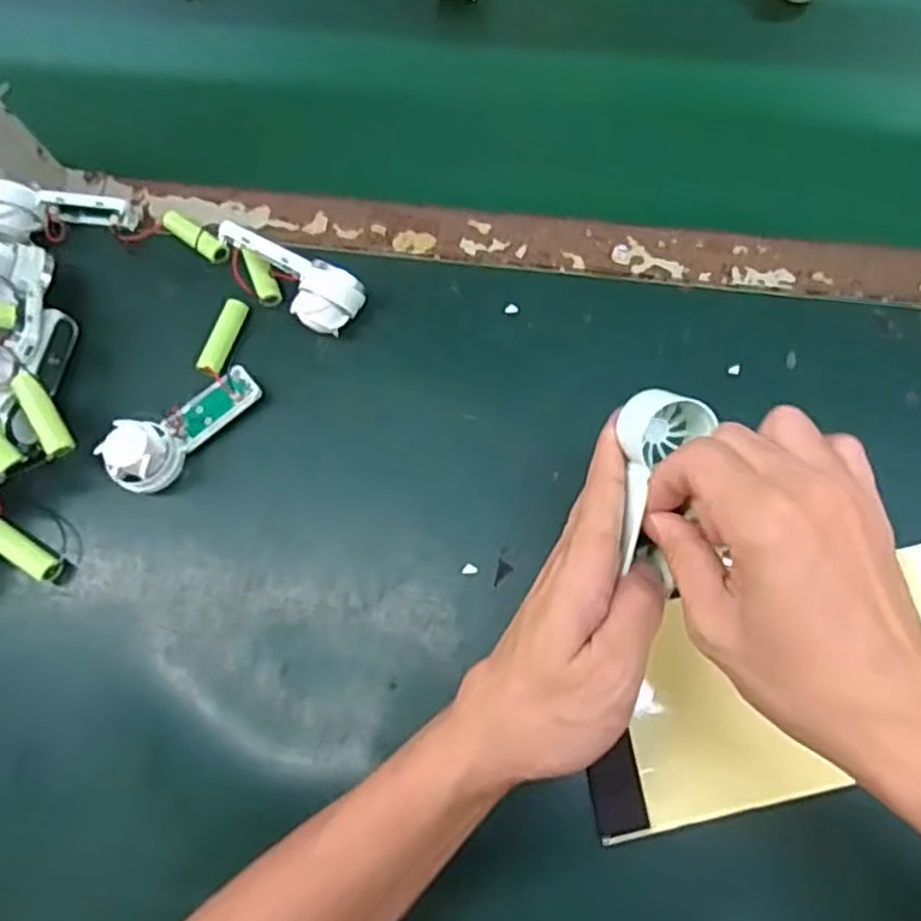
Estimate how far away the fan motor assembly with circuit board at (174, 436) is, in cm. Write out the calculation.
Opposite edges: (117, 486), (243, 366)
Real span ~ 10.3 cm
Span in pixels = sqrt((243 - 117)**2 + (486 - 366)**2) = 174 px
Focal length ~ 740 px
Depth = focal length * real span / span in pixels = 740 * 10.3 / 174 = 43.8 cm
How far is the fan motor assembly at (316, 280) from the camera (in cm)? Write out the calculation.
Opposite edges: (217, 234), (366, 299)
Real span ~ 10.3 cm
Span in pixels = sqrt((366 - 217)**2 + (299 - 234)**2) = 163 px
Depth = focal length * real span / span in pixels = 740 * 10.3 / 163 = 46.8 cm
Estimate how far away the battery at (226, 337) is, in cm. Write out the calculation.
Opposite edges: (241, 300), (205, 374)
Real span ~ 5.2 cm
Span in pixels = sqrt((241 - 205)**2 + (374 - 300)**2) = 82 px
Depth = focal length * real span / span in pixels = 740 * 5.2 / 82 = 46.9 cm
